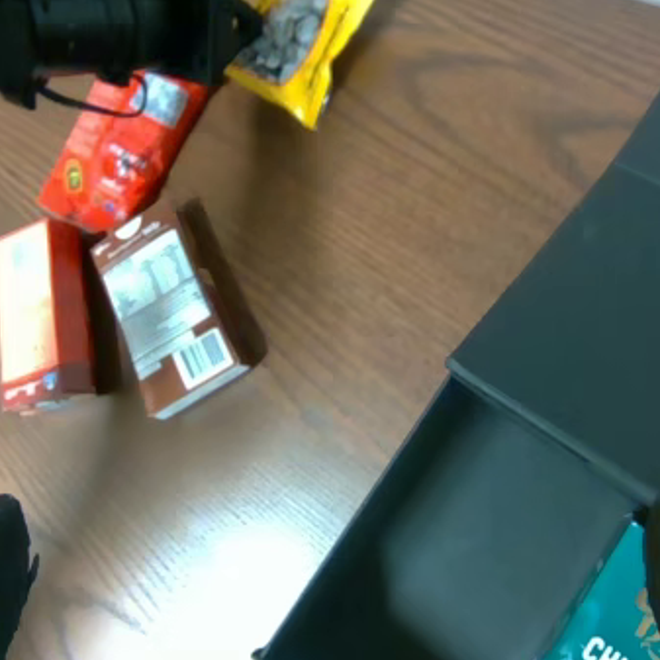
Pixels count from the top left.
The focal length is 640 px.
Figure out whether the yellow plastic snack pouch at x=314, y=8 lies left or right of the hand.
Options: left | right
left
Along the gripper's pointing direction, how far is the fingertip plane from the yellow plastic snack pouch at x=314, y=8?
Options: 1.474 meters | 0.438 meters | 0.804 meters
0.438 meters
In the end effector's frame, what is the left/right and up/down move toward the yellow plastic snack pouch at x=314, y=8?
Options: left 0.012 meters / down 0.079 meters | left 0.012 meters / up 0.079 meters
left 0.012 meters / up 0.079 meters
